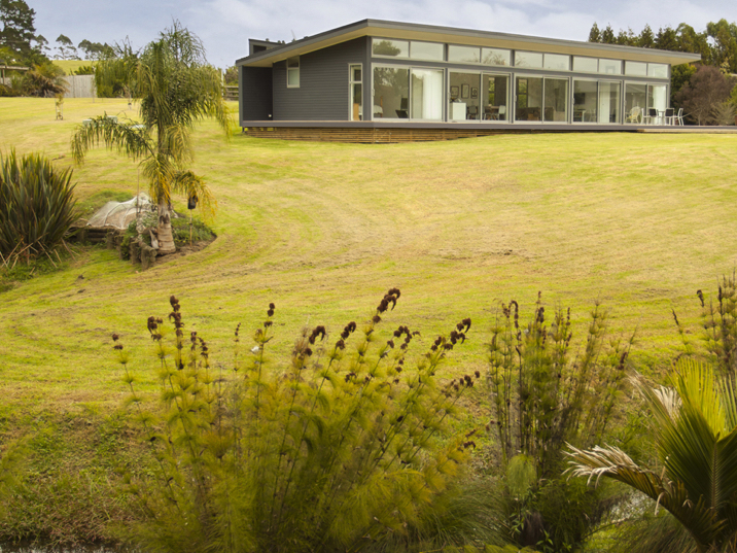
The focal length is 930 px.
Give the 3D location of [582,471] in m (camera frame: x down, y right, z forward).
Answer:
(0.93, 1.02, 4.36)

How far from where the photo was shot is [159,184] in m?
17.5

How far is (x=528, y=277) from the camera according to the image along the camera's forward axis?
601 inches

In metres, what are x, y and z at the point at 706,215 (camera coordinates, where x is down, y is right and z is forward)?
(-1.31, 7.26, 19.45)

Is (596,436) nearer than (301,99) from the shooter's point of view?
Yes

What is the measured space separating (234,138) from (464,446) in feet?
90.8

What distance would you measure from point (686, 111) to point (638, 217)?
33.6 metres

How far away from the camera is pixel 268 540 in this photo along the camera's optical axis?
5143 mm

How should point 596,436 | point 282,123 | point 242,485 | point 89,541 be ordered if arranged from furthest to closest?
point 282,123, point 89,541, point 596,436, point 242,485

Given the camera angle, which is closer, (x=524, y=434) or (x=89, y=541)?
(x=524, y=434)

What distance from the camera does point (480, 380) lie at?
9542 millimetres

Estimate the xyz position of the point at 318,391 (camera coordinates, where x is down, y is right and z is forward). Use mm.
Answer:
(633, -265, 5167)

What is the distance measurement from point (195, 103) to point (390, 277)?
16.3 feet

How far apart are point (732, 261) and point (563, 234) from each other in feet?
11.5

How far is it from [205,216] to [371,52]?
12.6 m

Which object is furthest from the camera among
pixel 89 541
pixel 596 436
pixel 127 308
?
pixel 127 308

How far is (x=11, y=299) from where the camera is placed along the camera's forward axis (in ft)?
51.4

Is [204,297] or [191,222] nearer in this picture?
[204,297]

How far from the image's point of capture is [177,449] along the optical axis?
16.9 ft

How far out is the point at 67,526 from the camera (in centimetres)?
821

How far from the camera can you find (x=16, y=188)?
58.7ft

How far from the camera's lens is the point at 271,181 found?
24.5m

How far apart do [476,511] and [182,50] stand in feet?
44.2
